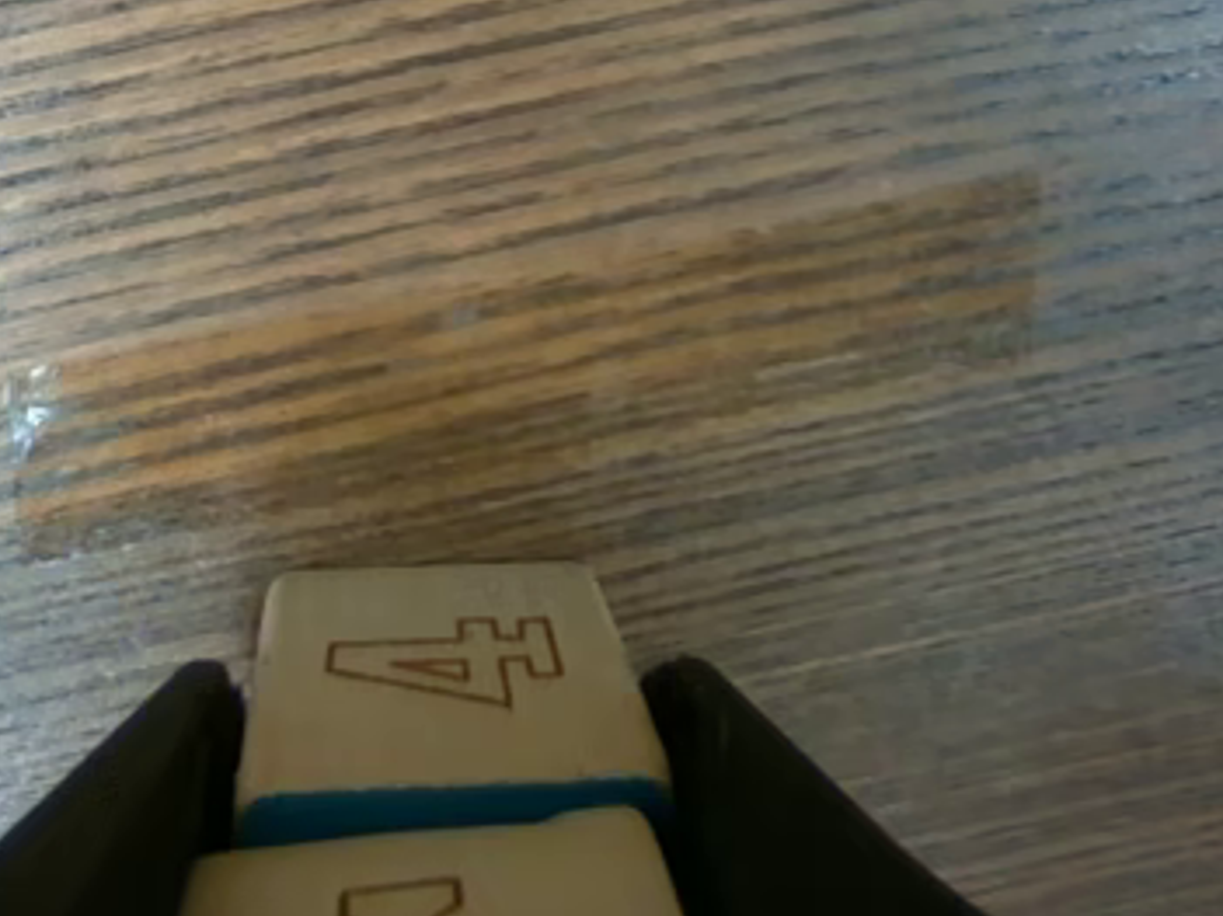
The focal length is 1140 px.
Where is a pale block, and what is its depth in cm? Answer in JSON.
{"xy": [559, 879], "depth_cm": 6.9}
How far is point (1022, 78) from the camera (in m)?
0.096
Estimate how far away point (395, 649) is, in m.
0.090
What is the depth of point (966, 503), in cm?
10.6
